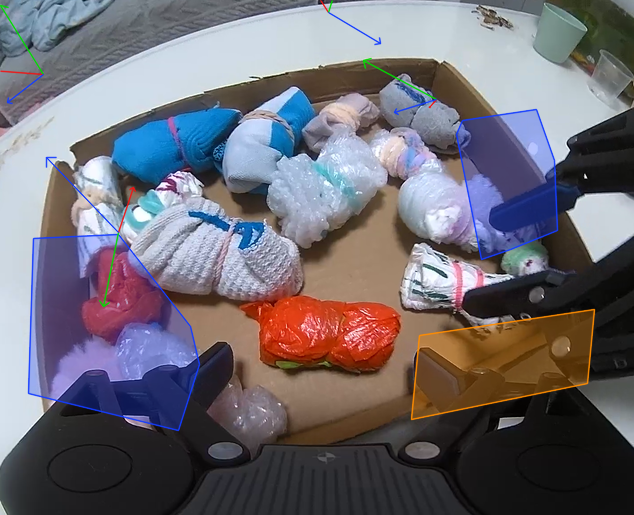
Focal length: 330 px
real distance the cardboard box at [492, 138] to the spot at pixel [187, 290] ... 21.6 cm
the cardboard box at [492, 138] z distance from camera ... 20.5 cm
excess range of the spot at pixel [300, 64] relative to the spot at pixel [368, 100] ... 7.1 cm
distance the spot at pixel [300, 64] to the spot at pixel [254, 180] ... 18.6 cm
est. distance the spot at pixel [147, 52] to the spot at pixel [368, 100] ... 30.2 cm
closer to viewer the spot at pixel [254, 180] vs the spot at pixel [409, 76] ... the spot at pixel [254, 180]
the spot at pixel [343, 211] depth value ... 18.3 cm
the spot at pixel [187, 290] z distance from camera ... 16.9 cm
